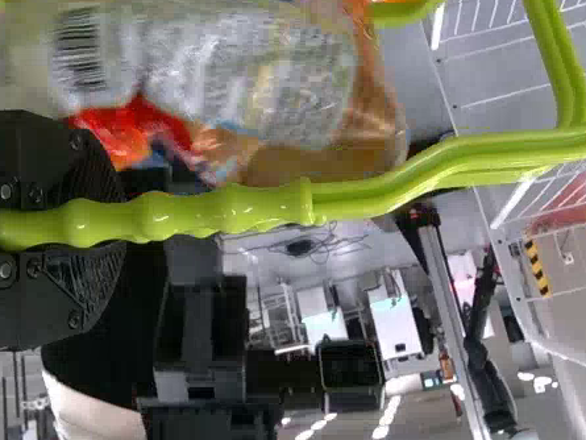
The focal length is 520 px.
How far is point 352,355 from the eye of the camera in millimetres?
380

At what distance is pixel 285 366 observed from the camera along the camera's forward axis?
37.7cm

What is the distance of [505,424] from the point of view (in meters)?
2.256

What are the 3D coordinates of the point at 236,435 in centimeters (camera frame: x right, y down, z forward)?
(-4.1, 15.8, 37.5)

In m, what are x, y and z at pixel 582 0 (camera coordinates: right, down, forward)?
(0.394, -0.298, 0.697)

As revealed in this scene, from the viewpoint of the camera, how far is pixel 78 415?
3.812ft

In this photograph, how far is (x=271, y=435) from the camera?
379 mm

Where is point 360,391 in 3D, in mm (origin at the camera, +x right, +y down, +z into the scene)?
(47, 120, 357)

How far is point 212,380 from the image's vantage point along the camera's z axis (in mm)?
318

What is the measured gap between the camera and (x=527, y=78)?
0.704 m

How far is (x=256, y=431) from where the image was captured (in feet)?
1.236

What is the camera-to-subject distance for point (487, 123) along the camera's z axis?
2.327ft

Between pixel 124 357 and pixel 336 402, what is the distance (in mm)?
891
